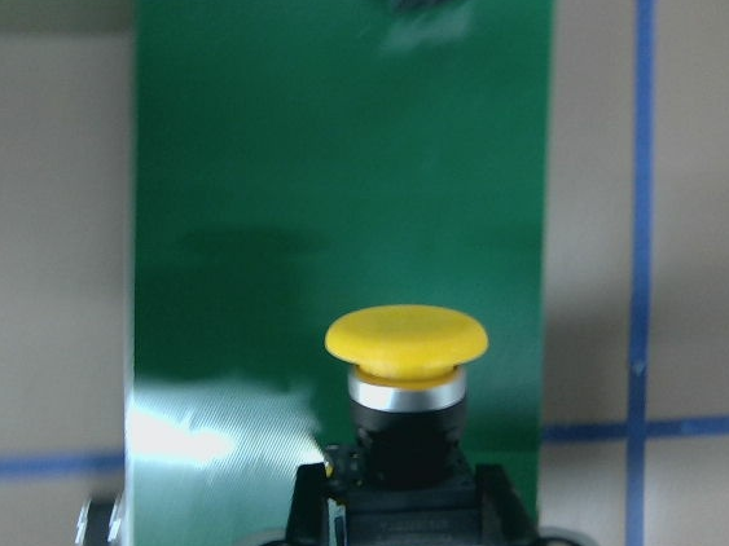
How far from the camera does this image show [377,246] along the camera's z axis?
0.214 metres

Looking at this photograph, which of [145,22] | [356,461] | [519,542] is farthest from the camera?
[145,22]

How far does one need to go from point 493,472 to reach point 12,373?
0.775ft

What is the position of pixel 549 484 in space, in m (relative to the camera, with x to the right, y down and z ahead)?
(0.095, 0.109, 0.308)

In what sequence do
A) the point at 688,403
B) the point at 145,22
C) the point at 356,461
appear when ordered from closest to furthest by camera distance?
the point at 356,461
the point at 145,22
the point at 688,403

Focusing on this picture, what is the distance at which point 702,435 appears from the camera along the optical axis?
0.317m

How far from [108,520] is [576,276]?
0.255 meters

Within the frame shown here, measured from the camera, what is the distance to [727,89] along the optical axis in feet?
1.023

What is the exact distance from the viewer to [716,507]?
1.046 feet

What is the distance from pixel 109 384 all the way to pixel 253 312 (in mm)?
117

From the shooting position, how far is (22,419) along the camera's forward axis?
10.99 inches

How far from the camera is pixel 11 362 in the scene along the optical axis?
0.278 m

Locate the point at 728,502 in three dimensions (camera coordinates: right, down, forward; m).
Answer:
(0.194, 0.122, 0.320)

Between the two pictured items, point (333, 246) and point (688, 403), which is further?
point (688, 403)

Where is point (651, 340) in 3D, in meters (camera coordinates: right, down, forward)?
(0.148, 0.035, 0.312)

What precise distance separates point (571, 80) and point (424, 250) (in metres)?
0.148

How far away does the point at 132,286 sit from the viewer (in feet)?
0.676

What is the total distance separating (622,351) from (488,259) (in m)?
0.134

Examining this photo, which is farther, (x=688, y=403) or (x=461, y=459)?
(x=688, y=403)

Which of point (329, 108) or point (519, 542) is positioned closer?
point (519, 542)

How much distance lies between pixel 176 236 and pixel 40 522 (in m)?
0.176

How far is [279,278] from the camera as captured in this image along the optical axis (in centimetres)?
21.1

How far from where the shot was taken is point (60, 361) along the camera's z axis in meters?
0.280
